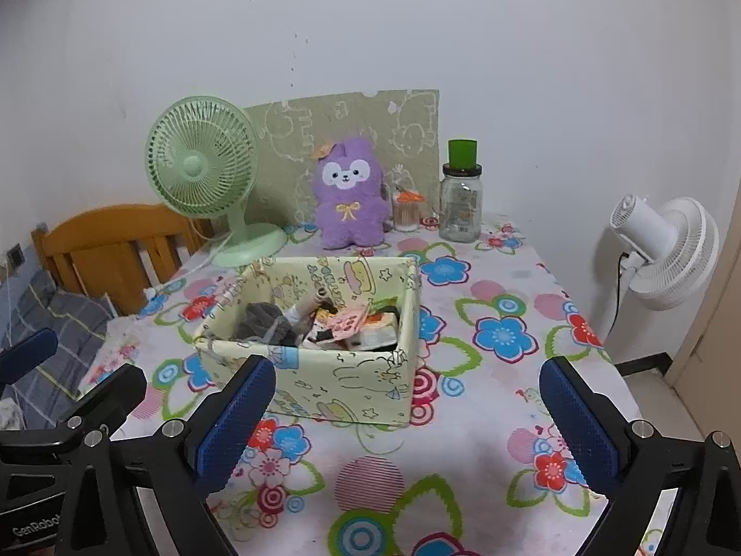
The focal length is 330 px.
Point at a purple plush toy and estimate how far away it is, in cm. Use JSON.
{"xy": [349, 195], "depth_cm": 57.5}
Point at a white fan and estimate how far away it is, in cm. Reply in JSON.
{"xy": [663, 253], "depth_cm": 56.3}
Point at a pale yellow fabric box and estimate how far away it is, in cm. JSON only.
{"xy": [351, 380], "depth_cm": 24.0}
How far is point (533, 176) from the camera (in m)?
0.686
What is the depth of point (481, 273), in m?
0.507
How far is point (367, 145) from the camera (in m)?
0.618
